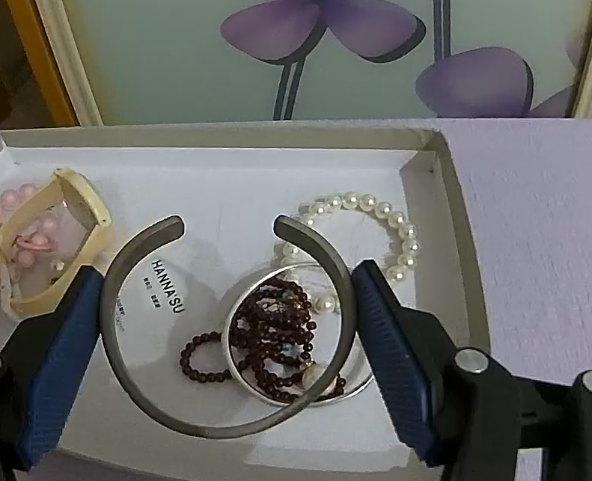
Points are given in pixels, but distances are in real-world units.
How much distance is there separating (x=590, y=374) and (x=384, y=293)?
2.04 inches

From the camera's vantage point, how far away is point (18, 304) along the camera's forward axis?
0.19 meters

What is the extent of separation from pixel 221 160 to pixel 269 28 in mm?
388

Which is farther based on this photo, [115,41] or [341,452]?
[115,41]

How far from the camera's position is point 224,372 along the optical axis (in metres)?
0.19

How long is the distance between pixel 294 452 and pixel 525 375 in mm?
102

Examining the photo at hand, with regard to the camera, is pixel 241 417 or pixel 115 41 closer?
pixel 241 417

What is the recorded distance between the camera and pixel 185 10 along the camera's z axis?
556 mm

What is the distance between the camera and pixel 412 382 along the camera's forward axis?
0.08 meters

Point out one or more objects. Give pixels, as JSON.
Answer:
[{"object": "grey open cuff bangle", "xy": [131, 387]}]

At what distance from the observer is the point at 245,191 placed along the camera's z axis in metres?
0.26

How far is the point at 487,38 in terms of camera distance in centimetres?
56.9

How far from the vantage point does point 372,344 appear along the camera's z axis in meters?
0.11

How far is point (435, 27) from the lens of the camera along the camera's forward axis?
563 mm

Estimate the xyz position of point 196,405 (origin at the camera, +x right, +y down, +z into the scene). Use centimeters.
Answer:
(-3.9, 7.0, 18.1)

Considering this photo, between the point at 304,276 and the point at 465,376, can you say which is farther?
the point at 304,276

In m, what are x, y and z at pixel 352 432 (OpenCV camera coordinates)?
(0.024, 0.076, 0.171)

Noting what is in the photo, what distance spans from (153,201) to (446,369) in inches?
8.24
